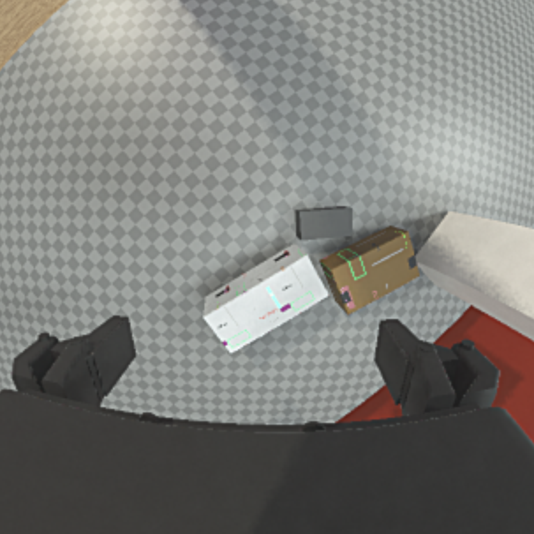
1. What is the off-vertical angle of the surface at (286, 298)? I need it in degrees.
about 90°
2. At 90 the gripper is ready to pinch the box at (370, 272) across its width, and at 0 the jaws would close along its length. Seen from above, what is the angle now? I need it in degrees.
about 24°
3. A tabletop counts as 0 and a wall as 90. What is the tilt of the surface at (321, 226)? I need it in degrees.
about 0°
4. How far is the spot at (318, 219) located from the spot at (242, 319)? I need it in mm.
about 105mm
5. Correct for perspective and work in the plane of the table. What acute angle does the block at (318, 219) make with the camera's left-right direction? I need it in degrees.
about 5°
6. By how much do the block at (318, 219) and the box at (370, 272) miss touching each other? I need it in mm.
about 14mm
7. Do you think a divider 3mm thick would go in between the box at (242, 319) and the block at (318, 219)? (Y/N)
Y
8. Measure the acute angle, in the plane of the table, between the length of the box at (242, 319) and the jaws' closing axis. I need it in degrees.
about 30°
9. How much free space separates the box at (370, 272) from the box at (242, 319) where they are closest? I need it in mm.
about 11mm
